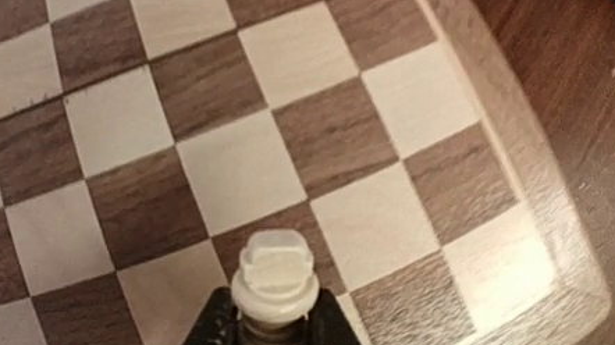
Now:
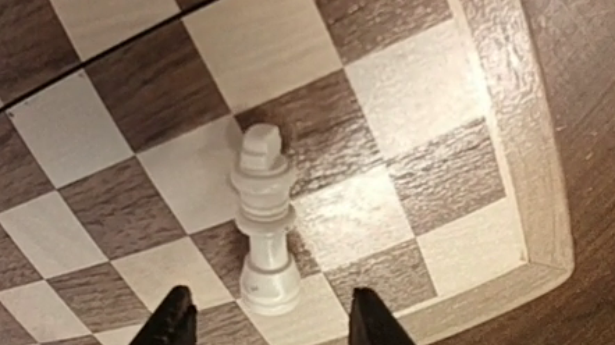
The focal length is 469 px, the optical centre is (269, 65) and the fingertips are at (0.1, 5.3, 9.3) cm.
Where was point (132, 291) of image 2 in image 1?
[131, 317]
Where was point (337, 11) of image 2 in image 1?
[353, 34]
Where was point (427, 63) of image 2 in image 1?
[426, 74]
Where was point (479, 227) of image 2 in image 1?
[501, 237]
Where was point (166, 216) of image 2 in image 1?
[191, 213]
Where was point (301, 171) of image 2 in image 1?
[326, 165]
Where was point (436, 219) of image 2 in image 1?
[457, 226]
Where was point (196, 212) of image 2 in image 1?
[223, 209]
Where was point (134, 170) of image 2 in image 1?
[170, 160]
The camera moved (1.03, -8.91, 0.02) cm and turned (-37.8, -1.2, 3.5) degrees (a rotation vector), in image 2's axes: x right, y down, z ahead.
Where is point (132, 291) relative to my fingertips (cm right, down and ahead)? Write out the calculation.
Match in image 1: (131, 317)
Lens distortion: large, but it has little effect on this depth
Without the rotation = (131, 317) rotated by (37.8, 1.2, -3.5) degrees = (161, -8)
Parallax in y = -8 − 291 = -299 px
Pixels from centre = -8 − 65 = -73 px
Depth = (focal length × move down − pixels from centre × move ahead) / parallax = (469 × (-8.91) − (-73) × 0.02) / (-299) = (-4178.79 − (-1.46)) / (-299) = -4177.33 / (-299) = 14.0 cm
Right of the camera ≈ -4.6 cm
Down from the camera ≈ 7.5 cm
From the fingertips = (right, down, depth) − fingertips = (-4.6, 7.5, 14.0) − (0.1, 5.3, 9.3) = (-4.7, 2.2, 4.7) cm
Between the fingers? no
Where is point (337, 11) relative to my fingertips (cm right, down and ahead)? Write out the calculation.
Match in image 1: (353, 34)
Lens distortion: small
Without the rotation = (353, 34) rotated by (37.8, 1.2, -3.5) degrees = (379, -361)
Parallax in y = -361 − 11 = -372 px
Pixels from centre = -361 − 65 = -426 px
Depth = (focal length × move down − pixels from centre × move ahead) / parallax = (469 × (-8.91) − (-426) × 0.02) / (-372) = (-4178.79 − (-8.52)) / (-372) = -4170.27 / (-372) = 11.2 cm
Right of the camera = (x − centre x) × depth / focal length = (337 − 269) × 11.2 / 469 = 1.6 cm
Down from the camera = (y − centre y) × depth / focal length = (11 − 65) × 11.2 / 469 = -1.3 cm
From the fingertips = (right, down, depth) − fingertips = (1.6, -1.3, 11.2) − (0.1, 5.3, 9.3) = (1.5, -6.6, 1.9) cm
Between the fingers? no
